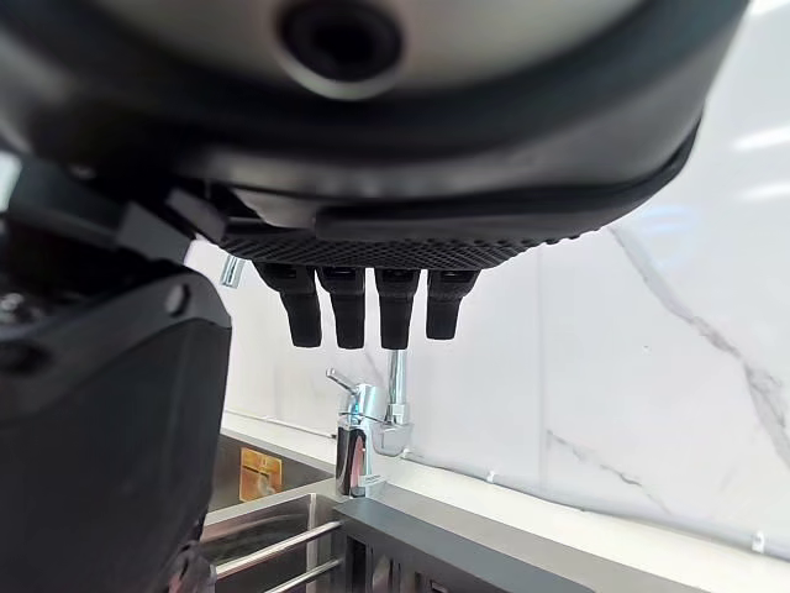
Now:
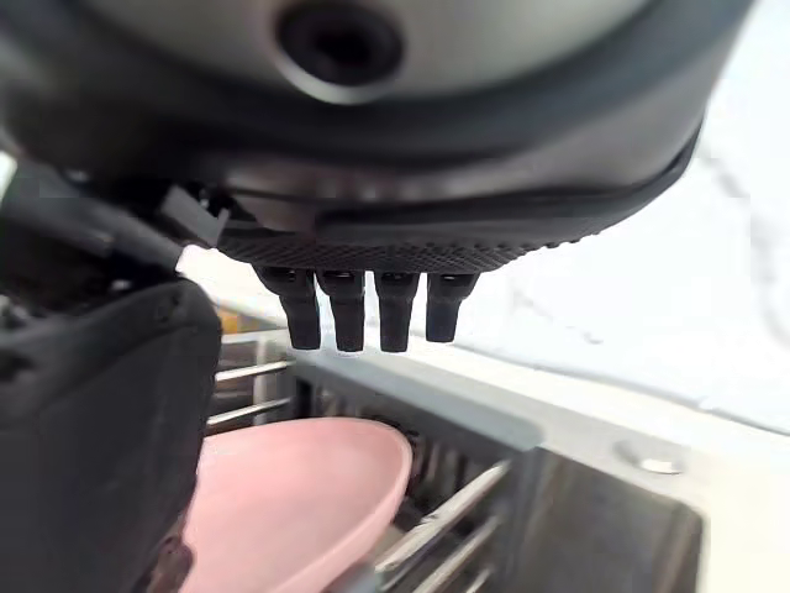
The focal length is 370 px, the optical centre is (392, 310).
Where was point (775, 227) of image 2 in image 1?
[734, 397]
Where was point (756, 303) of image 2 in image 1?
[742, 463]
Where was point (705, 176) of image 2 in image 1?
[663, 357]
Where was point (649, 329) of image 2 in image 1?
[661, 490]
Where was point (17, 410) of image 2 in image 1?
on the gripper
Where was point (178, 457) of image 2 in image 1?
on the gripper
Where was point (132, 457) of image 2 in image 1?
on the gripper
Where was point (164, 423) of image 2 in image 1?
on the gripper
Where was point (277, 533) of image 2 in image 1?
out of view
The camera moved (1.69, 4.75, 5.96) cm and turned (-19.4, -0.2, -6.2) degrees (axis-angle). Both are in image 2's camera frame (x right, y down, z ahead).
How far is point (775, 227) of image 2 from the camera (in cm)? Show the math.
Match in image 1: (734, 397)
Lens distortion: small
Without the rotation = (734, 397) rotated by (19.4, 0.2, 6.2) degrees = (719, 306)
Shift in y = 306 − 227 = 79 px
Pixels from centre = 306 − 310 = -4 px
Depth = (focal length × move down − pixels from centre × move ahead) ÷ shift = (370 × 4.75 − (-4) × 5.96) ÷ 79 = (1757.5 − (-23.84)) ÷ 79 = 1781.34 ÷ 79 = 22.5 cm
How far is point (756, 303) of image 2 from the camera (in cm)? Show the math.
Match in image 1: (742, 463)
Lens distortion: small
Without the rotation = (742, 463) rotated by (19.4, 0.2, 6.2) degrees = (703, 363)
Shift in y = 363 − 303 = 60 px
Pixels from centre = 363 − 310 = 53 px
Depth = (focal length × move down − pixels from centre × move ahead) ÷ shift = (370 × 4.75 − 53 × 5.96) ÷ 60 = (1757.5 − 315.88) ÷ 60 = 1441.62 ÷ 60 = 24.0 cm
